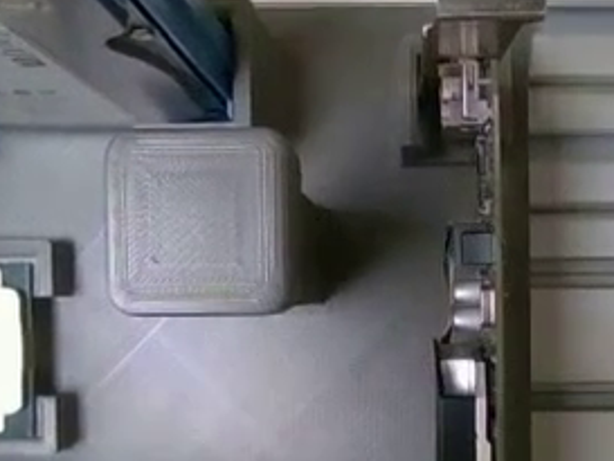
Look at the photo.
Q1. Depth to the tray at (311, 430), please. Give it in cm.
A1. 27.4 centimetres

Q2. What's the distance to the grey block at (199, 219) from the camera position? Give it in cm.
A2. 14.1 centimetres

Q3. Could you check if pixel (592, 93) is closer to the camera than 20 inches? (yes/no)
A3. yes

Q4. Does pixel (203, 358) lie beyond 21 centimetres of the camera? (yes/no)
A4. yes

